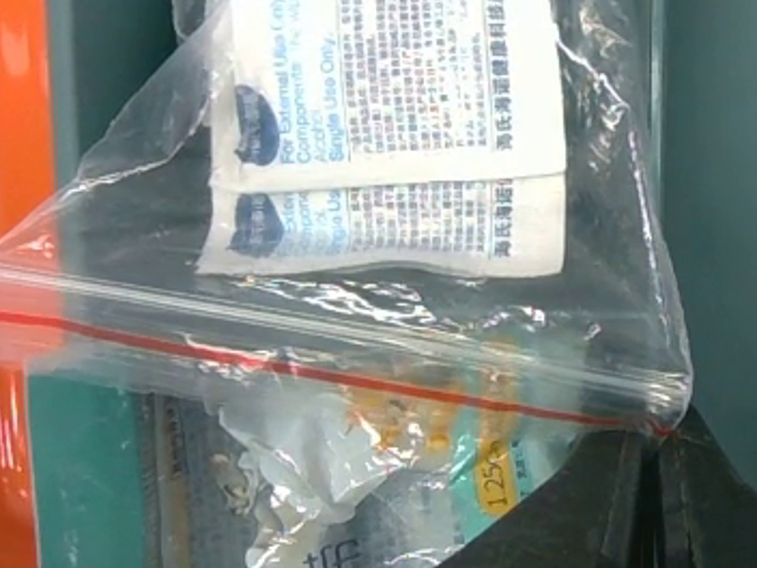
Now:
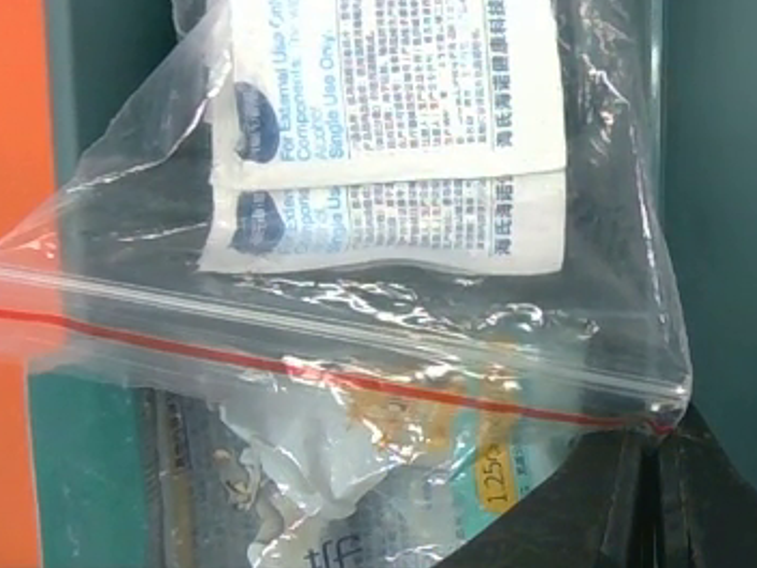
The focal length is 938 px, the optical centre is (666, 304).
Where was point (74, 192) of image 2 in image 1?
moved
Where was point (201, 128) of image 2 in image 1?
moved
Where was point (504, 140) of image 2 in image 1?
moved
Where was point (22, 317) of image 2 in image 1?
moved
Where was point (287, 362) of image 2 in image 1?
moved
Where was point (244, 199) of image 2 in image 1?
moved
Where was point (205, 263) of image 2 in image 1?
moved
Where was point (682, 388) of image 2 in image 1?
moved
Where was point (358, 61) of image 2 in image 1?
moved
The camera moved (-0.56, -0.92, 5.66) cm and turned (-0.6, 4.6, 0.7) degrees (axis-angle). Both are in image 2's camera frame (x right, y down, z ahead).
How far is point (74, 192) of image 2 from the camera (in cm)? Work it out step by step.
In image 1: it moved, so can't triangulate
Depth ≈ 11.5 cm
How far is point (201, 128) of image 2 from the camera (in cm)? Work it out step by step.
In image 1: it moved, so can't triangulate
Depth ≈ 11.9 cm
